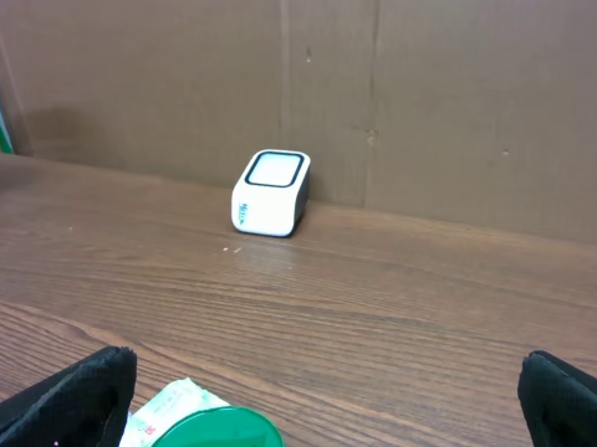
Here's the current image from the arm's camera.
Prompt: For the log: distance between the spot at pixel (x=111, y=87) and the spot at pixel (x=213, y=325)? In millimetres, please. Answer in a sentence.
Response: The actual distance between the spot at pixel (x=111, y=87) and the spot at pixel (x=213, y=325) is close to 586mm.

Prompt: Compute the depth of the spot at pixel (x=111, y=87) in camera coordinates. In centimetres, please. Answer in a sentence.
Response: The range from the camera to the spot at pixel (x=111, y=87) is 78.0cm.

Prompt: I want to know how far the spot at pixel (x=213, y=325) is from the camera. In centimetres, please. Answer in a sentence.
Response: The distance between the lens and the spot at pixel (x=213, y=325) is 39.8cm.

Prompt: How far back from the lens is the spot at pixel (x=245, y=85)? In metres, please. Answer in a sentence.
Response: Seen from the camera, the spot at pixel (x=245, y=85) lies at a depth of 0.661m.

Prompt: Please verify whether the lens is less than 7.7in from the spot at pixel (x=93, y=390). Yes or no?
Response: Yes.

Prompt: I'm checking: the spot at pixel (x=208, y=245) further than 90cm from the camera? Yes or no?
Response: No.

